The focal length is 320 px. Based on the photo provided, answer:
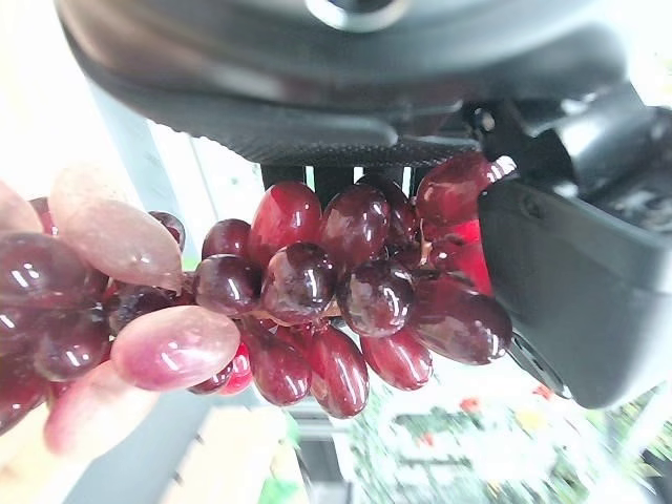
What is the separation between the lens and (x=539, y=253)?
0.054 m

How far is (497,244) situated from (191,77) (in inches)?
2.25

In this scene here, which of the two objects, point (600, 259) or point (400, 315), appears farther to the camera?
point (400, 315)

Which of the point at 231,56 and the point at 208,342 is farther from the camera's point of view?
the point at 208,342

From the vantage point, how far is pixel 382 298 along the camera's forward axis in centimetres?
6.6

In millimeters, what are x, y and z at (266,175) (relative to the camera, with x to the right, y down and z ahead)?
(-26, -26, 97)

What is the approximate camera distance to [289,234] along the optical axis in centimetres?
7.9

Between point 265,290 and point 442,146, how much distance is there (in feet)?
0.161

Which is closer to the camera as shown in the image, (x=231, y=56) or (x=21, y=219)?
(x=231, y=56)

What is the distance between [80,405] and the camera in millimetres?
62

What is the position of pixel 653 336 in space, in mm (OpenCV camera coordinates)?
(45, 11, 48)

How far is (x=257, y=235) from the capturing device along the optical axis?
0.266ft

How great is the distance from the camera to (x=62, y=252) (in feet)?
0.214

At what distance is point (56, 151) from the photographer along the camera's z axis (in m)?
0.263

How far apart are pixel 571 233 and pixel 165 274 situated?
0.266 feet

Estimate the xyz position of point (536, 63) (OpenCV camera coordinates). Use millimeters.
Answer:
(23, -25, 40)

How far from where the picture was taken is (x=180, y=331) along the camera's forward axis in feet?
0.200

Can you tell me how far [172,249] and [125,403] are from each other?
0.035 metres

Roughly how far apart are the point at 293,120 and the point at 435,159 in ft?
0.132

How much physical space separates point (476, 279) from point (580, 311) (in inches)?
0.97

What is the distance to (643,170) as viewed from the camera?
0.046 metres
